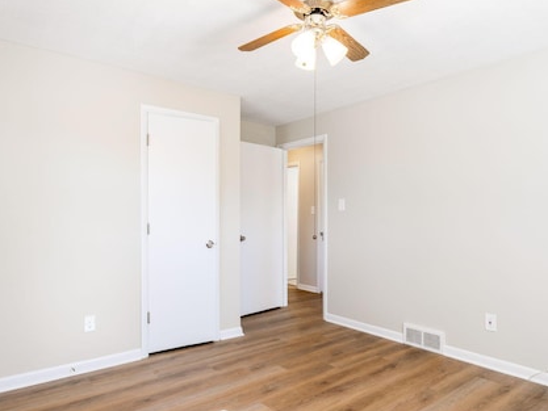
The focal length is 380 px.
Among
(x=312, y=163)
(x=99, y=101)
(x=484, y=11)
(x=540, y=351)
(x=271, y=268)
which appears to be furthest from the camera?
(x=312, y=163)

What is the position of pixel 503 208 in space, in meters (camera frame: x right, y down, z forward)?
(1.79, 0.02, 2.84)

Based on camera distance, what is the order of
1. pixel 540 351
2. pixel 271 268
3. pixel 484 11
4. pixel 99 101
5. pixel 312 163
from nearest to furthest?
pixel 484 11 → pixel 540 351 → pixel 99 101 → pixel 271 268 → pixel 312 163

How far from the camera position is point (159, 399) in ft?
8.16

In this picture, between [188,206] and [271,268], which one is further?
[271,268]

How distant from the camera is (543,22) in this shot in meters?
2.28

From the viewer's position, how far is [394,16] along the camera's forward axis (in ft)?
7.30

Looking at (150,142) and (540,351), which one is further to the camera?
(150,142)

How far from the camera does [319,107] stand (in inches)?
164

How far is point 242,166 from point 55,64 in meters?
2.15

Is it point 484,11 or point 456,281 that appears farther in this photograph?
point 456,281

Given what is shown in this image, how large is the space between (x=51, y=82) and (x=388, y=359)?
3415mm

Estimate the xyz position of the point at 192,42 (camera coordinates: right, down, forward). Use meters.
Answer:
(-0.56, -1.13, 2.66)

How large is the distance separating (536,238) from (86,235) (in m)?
3.40

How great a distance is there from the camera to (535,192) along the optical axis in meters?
2.67

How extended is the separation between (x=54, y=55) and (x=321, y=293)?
431 cm

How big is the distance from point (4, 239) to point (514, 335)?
12.3 ft

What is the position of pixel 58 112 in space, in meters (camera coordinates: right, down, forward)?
(-1.60, -0.69, 2.90)

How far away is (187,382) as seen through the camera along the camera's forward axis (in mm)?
2735

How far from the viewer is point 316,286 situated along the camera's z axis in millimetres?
5731

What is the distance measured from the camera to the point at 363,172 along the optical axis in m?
3.93

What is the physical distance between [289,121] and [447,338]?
10.1ft

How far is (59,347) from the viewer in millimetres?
2856
